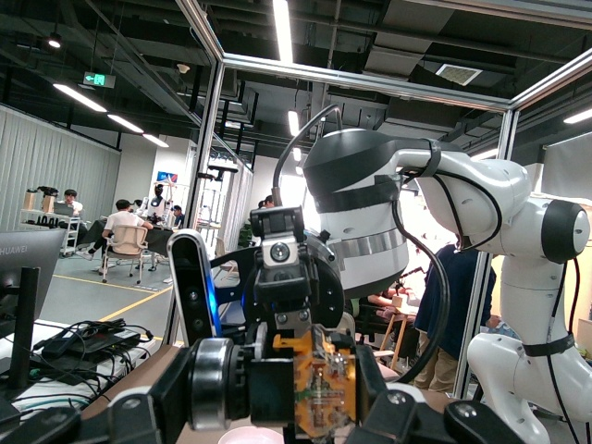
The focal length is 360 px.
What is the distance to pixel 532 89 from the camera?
126.7cm

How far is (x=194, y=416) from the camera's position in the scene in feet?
0.419

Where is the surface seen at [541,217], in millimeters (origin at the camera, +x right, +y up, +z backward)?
(385, 13, -564)

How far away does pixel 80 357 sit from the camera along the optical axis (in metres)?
1.100

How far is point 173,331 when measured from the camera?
1.433m

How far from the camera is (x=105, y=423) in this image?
0.351 feet

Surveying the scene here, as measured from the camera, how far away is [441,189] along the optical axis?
559 millimetres

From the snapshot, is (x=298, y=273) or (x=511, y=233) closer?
(x=298, y=273)

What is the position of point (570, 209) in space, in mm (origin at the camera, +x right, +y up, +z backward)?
(421, 26, -551)

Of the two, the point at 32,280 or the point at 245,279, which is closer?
the point at 245,279

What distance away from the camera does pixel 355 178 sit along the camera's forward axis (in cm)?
40.9

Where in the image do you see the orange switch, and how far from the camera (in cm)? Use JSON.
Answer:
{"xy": [323, 385], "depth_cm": 13.1}

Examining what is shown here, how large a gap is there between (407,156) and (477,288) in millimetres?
1120

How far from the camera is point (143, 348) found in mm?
1322

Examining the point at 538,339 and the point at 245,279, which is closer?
the point at 245,279

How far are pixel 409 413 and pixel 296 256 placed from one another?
8.4 cm

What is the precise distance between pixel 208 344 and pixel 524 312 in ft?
2.323

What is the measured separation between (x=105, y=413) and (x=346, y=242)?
1.030 feet
